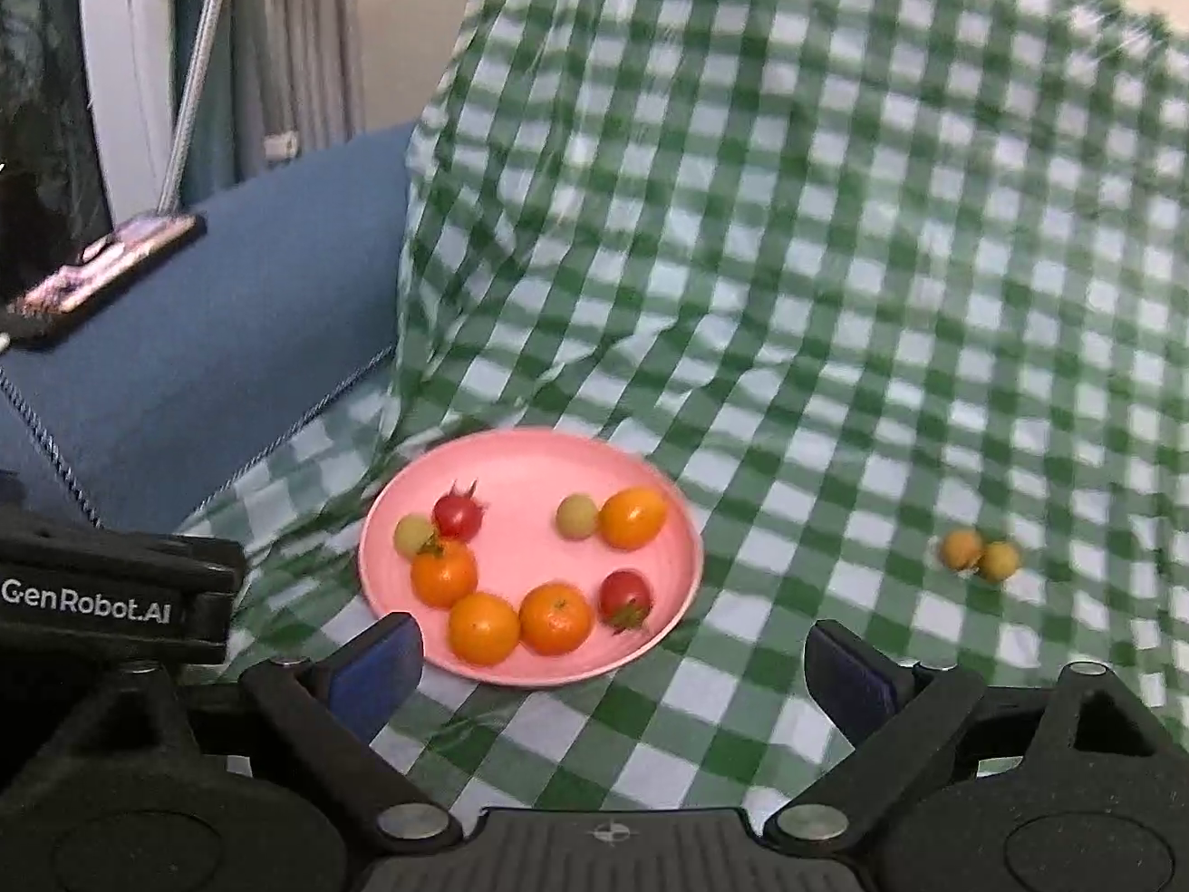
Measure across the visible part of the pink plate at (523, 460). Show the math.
Physical span ~ 19.7 cm
Edge pixels: (358, 558), (702, 558)
Apparent span = 702 - 358 = 344 px
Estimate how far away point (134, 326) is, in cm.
31.5
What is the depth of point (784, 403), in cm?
54.2
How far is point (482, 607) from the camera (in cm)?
33.4
